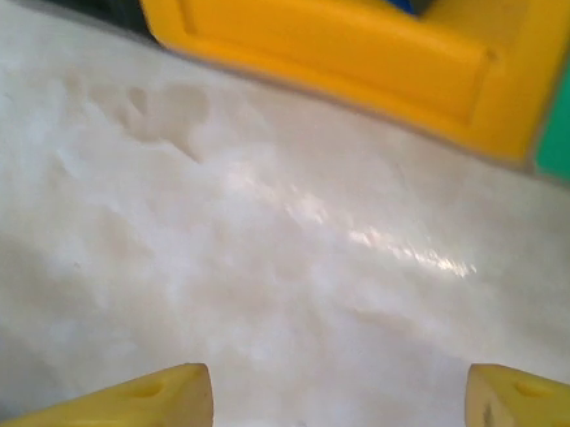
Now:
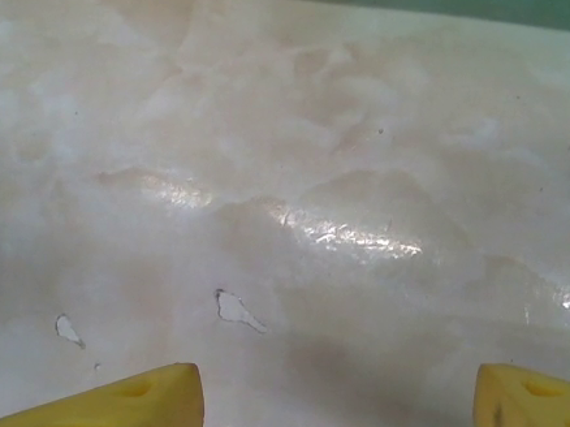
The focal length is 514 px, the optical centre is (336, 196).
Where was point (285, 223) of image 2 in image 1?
hidden
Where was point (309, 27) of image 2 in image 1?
out of view
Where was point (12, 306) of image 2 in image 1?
[256, 407]
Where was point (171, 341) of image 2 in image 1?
out of view
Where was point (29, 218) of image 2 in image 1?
[280, 332]
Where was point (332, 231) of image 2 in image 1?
out of view
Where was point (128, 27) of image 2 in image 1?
[395, 180]
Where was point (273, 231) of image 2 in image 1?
hidden
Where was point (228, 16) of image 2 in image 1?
[498, 193]
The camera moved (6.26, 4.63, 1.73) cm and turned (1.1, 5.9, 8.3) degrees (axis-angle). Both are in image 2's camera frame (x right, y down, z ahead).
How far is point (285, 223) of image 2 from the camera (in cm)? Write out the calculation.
Match in image 1: hidden, so can't triangulate
Estimated depth ≈ 13.2 cm
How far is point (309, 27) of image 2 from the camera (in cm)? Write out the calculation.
Match in image 1: out of view, so can't triangulate
Estimated depth ≈ 13.5 cm
